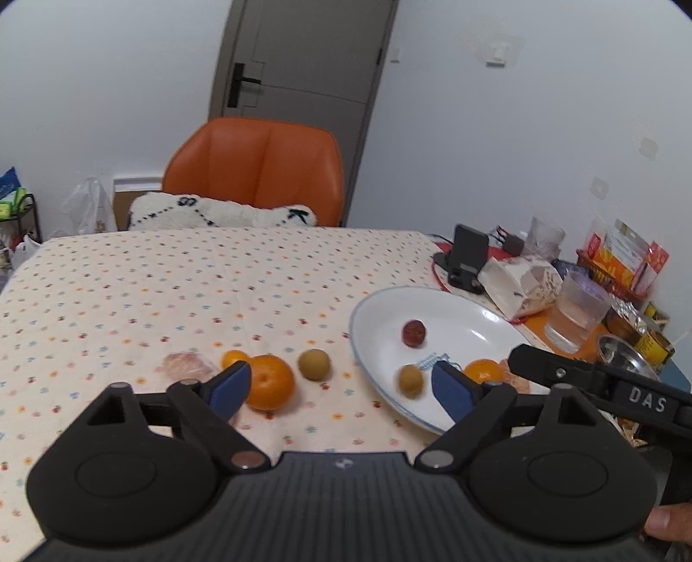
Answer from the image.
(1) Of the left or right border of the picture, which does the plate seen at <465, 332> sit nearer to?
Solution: Right.
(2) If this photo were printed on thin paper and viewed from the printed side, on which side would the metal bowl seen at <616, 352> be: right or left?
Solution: Right.
